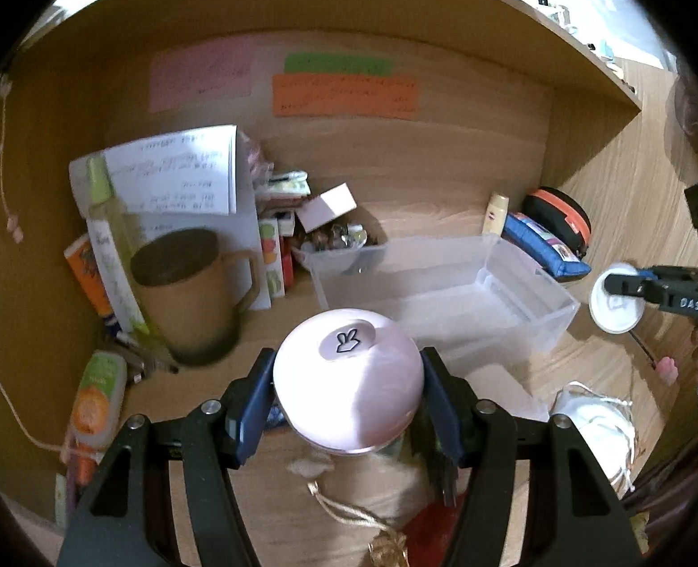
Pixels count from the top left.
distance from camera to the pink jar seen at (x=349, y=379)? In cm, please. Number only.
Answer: 8.7
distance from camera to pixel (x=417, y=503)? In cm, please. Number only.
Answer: 14.8
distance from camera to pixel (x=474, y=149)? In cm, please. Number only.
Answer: 39.8
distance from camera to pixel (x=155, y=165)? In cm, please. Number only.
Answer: 17.1
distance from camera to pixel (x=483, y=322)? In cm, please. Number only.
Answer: 30.9
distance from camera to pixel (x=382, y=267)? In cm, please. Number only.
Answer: 31.5
